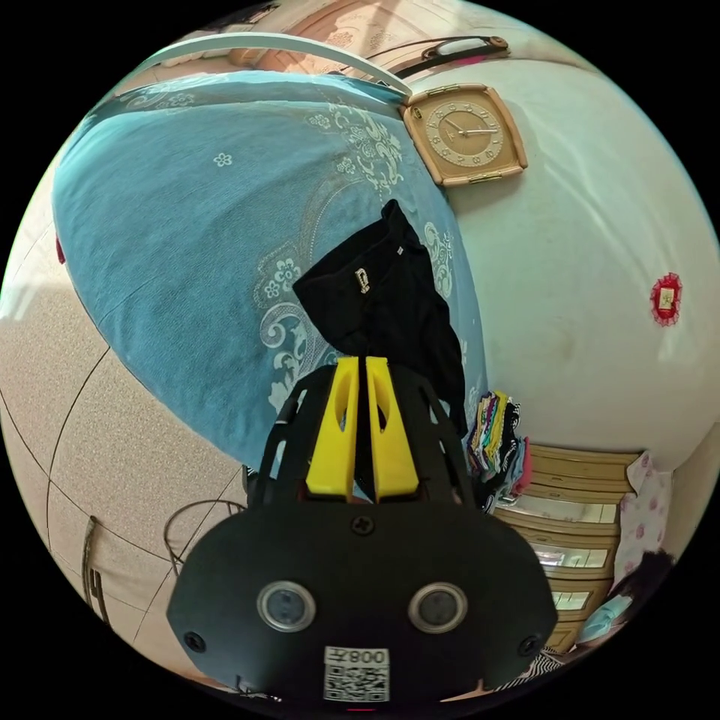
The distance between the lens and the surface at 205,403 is nineteen centimetres.
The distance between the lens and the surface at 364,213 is thirty-five centimetres.
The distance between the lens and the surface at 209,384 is nineteen centimetres.
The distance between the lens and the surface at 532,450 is one hundred fifty-one centimetres.
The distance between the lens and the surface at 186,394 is eighteen centimetres.
